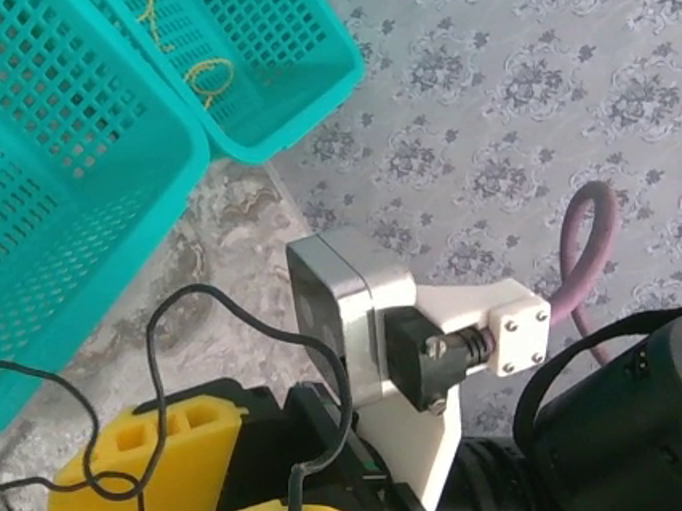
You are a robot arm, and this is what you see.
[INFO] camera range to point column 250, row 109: 61.8 centimetres
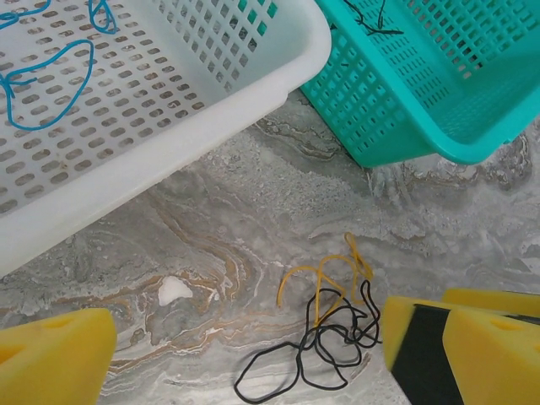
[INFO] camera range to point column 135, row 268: 21.4 centimetres
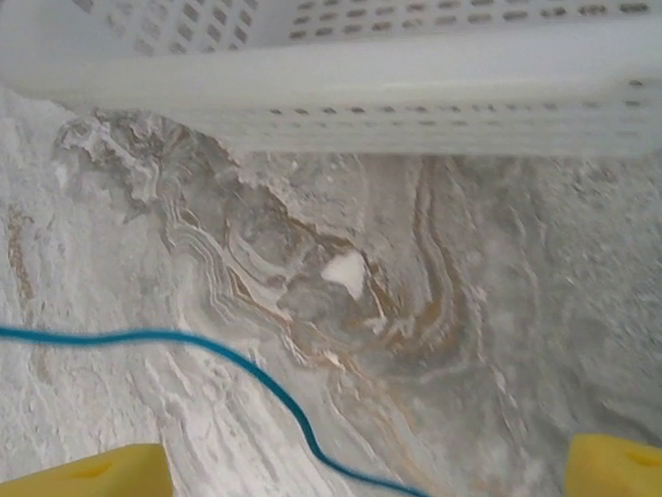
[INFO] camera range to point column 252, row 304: 23.5 centimetres
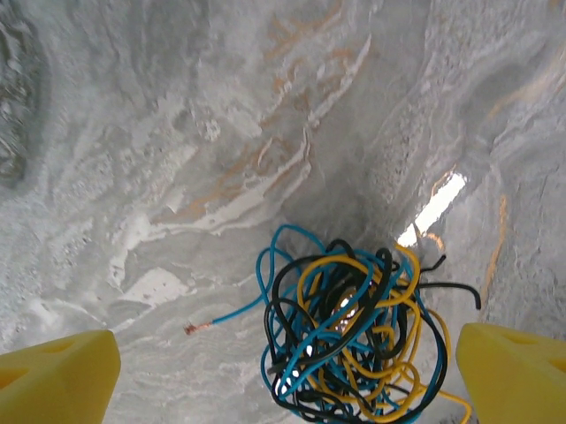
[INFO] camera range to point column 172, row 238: 17.0 centimetres
